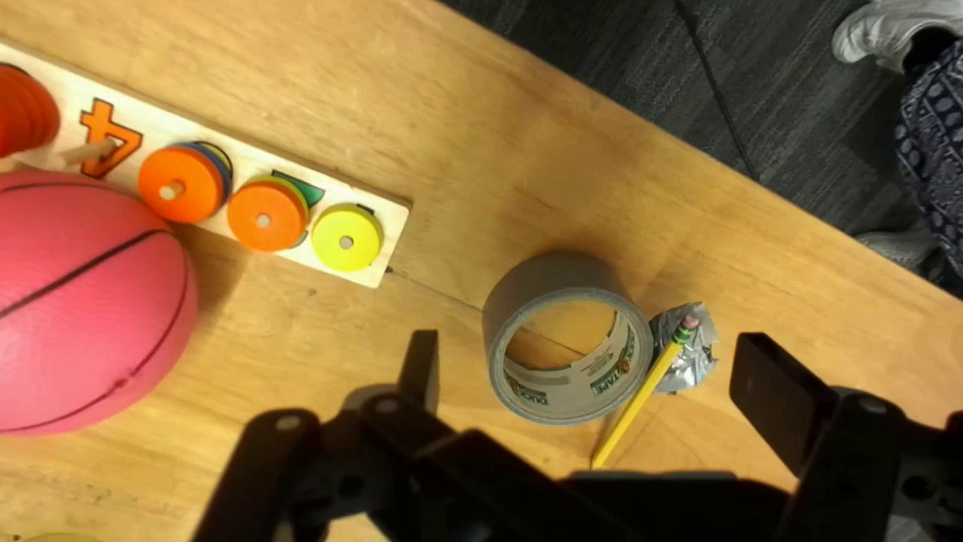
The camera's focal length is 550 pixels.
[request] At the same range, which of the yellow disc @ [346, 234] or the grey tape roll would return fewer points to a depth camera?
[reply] The yellow disc
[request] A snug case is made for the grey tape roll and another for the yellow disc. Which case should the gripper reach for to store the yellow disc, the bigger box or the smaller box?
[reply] The smaller box
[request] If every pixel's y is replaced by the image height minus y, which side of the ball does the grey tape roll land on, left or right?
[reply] Right
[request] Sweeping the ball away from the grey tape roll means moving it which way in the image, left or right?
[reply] Left
